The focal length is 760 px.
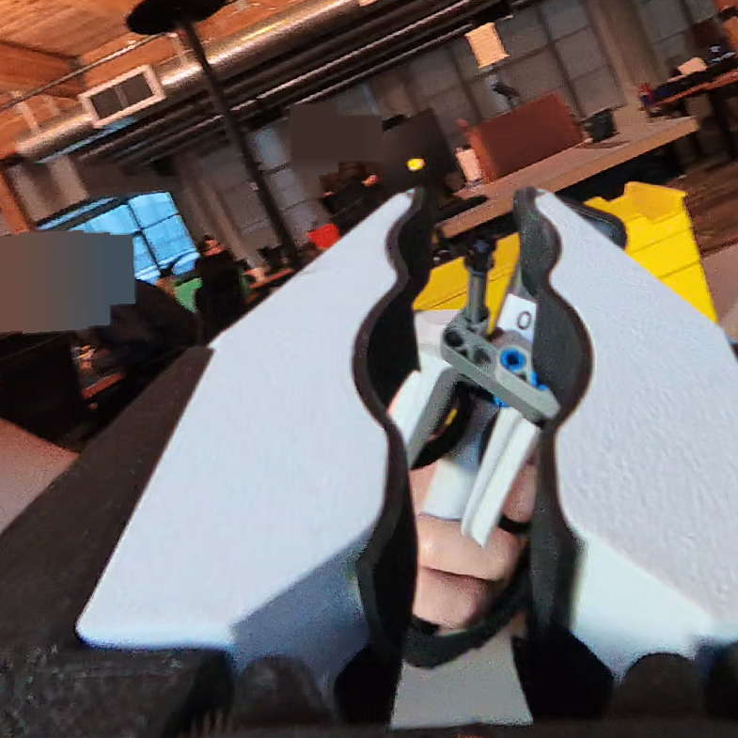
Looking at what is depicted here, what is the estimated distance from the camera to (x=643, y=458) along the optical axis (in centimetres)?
7.8

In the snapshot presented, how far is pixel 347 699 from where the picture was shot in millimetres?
258

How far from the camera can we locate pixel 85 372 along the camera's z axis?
3.796 metres

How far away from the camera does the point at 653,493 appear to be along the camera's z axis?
0.074m

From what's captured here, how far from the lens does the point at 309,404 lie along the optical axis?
90 millimetres

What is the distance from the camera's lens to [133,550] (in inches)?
3.05
